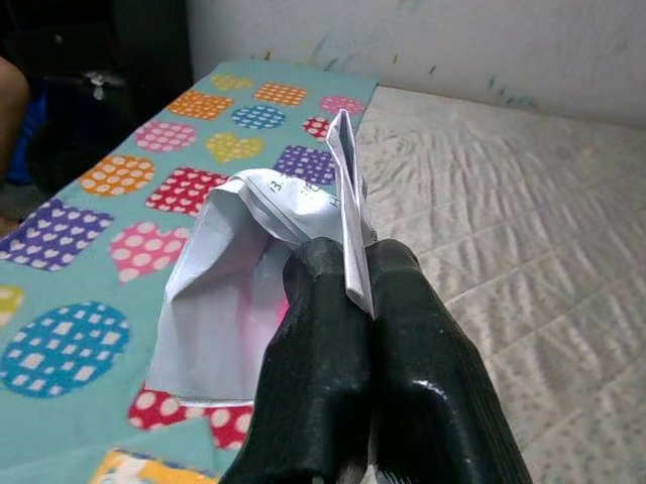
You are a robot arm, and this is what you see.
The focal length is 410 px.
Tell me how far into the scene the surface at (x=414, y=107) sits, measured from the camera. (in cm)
115.8 centimeters
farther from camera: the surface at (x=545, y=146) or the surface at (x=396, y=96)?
The surface at (x=396, y=96)
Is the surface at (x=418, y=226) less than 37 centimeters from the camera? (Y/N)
N
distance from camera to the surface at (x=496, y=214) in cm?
77.2 centimeters
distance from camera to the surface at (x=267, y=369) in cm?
6.2 centimeters
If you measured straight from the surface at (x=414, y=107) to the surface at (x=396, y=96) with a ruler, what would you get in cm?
8.7 centimeters
